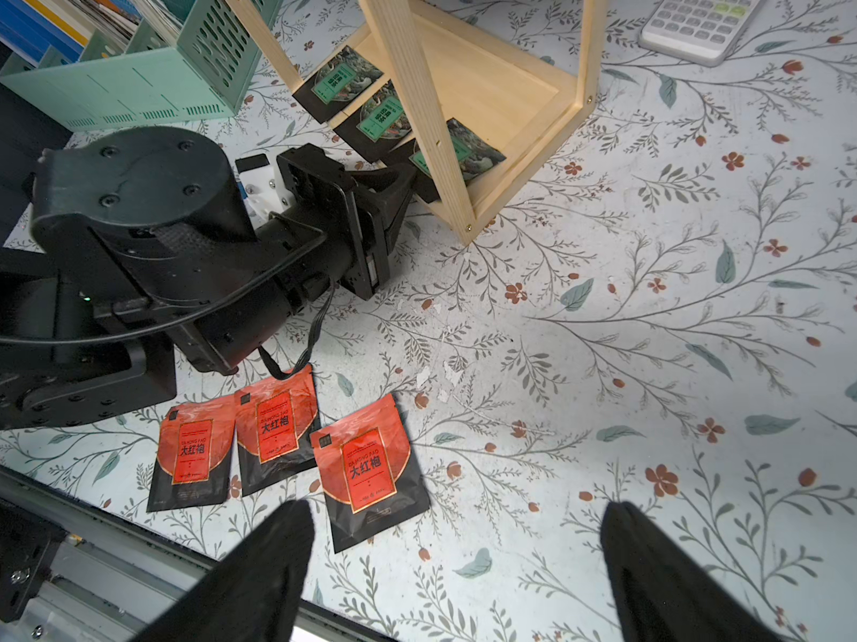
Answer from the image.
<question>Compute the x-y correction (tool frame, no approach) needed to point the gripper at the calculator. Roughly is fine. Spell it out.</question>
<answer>Twenty-two centimetres right; sixteen centimetres up.</answer>
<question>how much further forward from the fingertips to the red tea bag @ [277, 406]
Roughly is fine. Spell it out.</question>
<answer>Nineteen centimetres.</answer>
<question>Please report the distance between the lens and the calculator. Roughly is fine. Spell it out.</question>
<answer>Thirty-four centimetres.</answer>
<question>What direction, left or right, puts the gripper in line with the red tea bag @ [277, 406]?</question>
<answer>Left.</answer>
